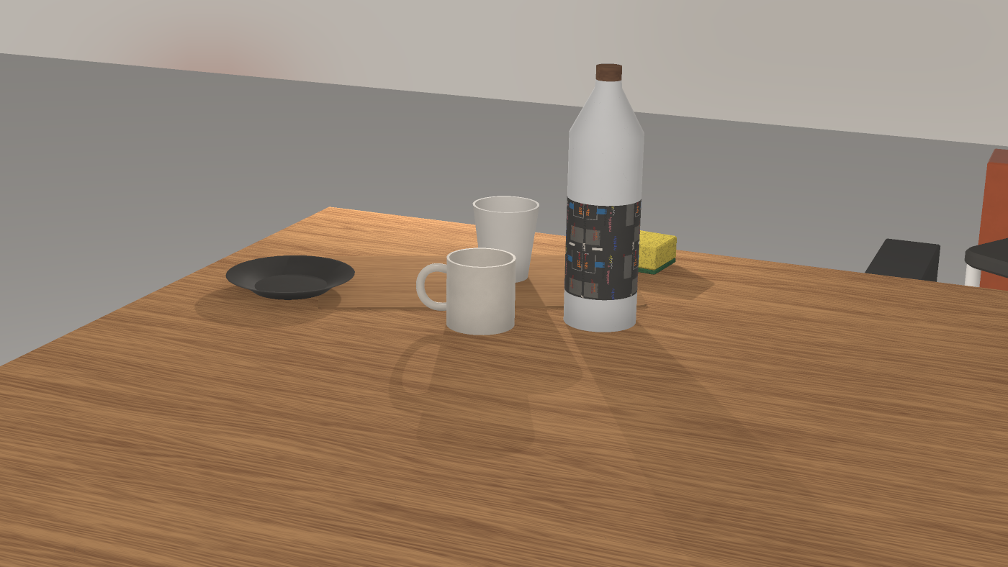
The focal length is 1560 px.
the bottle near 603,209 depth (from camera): 1.8 metres
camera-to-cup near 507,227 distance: 2.0 metres
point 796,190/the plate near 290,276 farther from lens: Point 796,190
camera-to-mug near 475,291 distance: 1.8 metres
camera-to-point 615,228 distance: 1.8 metres
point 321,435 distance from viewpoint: 1.5 metres
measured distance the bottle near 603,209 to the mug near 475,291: 0.2 metres
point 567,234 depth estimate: 1.9 metres
